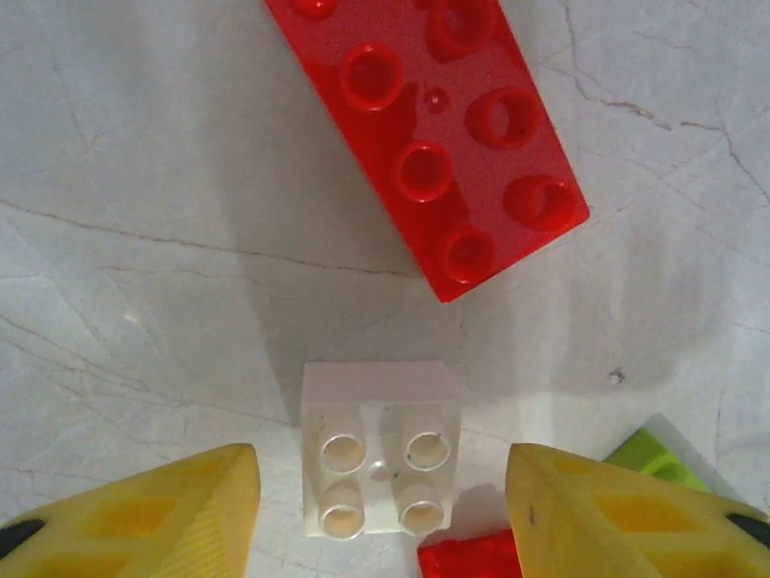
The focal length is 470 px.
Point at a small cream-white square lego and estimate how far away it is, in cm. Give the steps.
Location: (381, 448)
Edge pixels: (380, 361), (380, 534)
Size in the image = 534 − 361 = 173 px
Actual size ≈ 3.5 cm
Distance = focal length × actual size ÷ size in the image = 470 × 3.5 ÷ 173 = 9.5 cm
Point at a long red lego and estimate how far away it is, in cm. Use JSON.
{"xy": [450, 133], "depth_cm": 7.8}
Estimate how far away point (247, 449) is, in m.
0.09
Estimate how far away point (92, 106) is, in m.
0.09
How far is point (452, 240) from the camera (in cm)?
8.1
